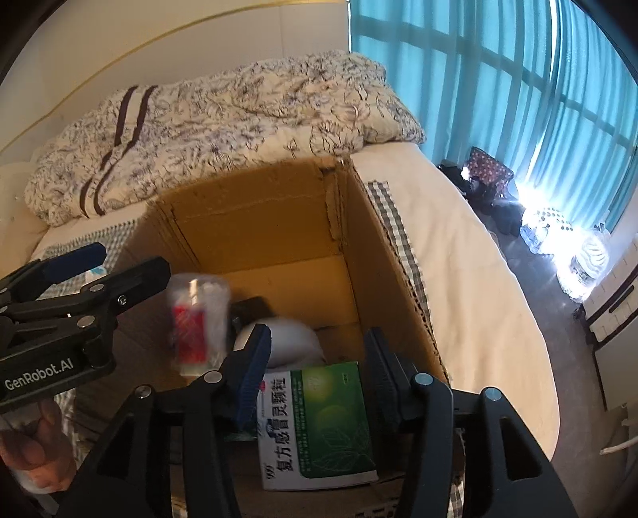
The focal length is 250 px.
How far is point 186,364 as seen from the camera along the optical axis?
18.0 centimetres

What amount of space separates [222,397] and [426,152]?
69.29 inches

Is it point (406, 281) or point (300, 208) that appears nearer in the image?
point (406, 281)

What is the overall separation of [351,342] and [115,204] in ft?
2.463

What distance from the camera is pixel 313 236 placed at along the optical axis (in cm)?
30.9

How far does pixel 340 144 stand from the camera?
511 millimetres

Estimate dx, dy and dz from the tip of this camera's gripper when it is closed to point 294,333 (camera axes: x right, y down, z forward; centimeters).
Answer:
(-2.3, 2.3, 8.7)

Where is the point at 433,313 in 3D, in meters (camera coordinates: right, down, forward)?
(0.141, 0.056, 0.276)

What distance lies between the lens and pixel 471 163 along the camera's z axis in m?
1.458

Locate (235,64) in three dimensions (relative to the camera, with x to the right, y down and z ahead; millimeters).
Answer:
(-417, -1016, 865)

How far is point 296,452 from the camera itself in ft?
0.423

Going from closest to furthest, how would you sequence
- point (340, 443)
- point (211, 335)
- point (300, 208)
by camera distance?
1. point (340, 443)
2. point (211, 335)
3. point (300, 208)

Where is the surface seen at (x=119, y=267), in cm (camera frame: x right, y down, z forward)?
(-18.2, 0.0, 17.1)

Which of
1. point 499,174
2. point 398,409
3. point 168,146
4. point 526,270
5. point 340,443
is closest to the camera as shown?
point 398,409

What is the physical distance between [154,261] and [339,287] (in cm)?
23.1

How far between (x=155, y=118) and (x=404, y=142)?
960 mm

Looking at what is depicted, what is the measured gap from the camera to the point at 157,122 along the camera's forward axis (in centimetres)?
71.6

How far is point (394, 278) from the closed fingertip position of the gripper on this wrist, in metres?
0.055

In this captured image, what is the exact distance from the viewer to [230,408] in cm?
6.5

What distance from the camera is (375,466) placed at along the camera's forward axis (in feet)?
0.390

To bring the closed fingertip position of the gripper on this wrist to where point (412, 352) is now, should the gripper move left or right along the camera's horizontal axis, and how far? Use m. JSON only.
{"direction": "right", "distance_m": 0.051}

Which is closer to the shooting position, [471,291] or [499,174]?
[471,291]

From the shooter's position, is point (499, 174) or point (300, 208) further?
point (499, 174)

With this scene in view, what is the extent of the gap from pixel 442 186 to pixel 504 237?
1211 mm

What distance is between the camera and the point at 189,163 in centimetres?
51.1

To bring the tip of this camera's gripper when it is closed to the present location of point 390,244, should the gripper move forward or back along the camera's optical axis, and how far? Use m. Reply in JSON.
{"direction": "forward", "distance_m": 0.027}

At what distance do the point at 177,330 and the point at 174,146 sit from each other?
62.4cm
